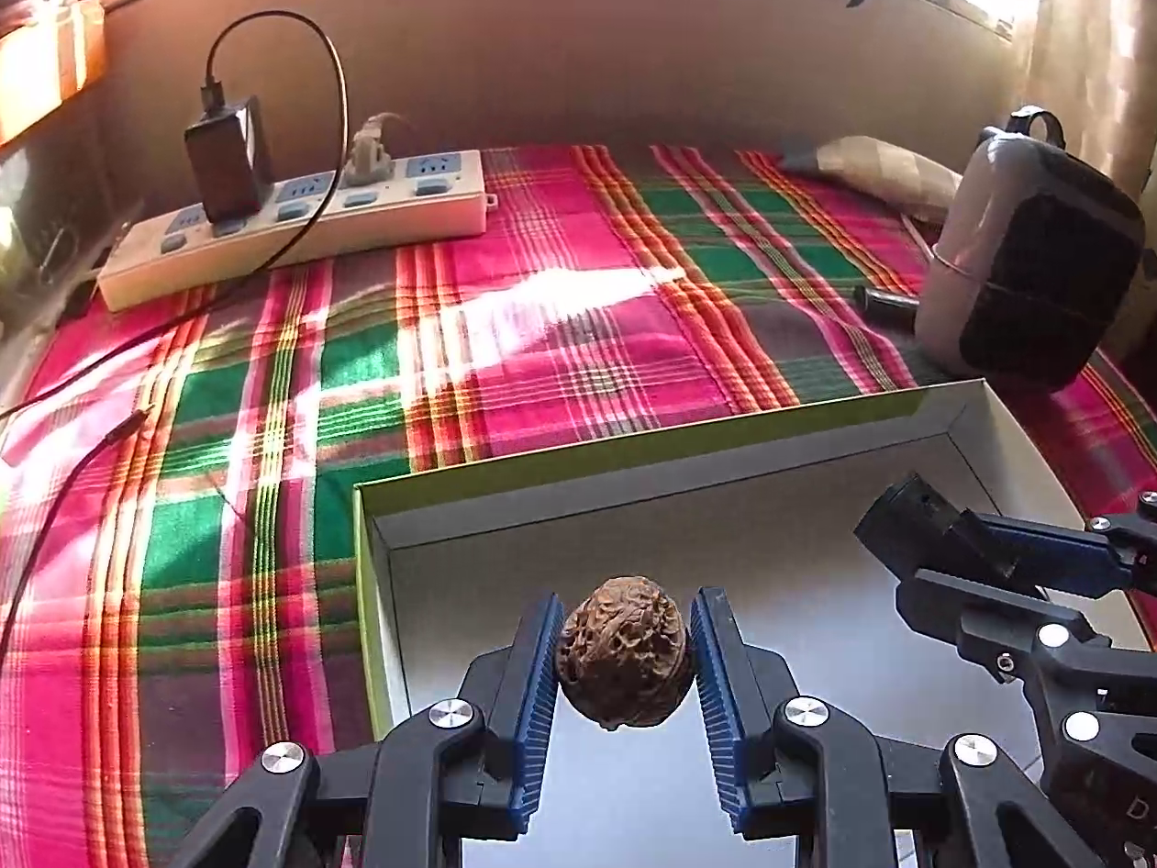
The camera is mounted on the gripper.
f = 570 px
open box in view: yes
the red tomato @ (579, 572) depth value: no red tomato in view
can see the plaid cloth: yes
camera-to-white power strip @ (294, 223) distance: 250 mm
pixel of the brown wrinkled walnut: (621, 661)
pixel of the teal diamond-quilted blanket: no teal diamond-quilted blanket in view
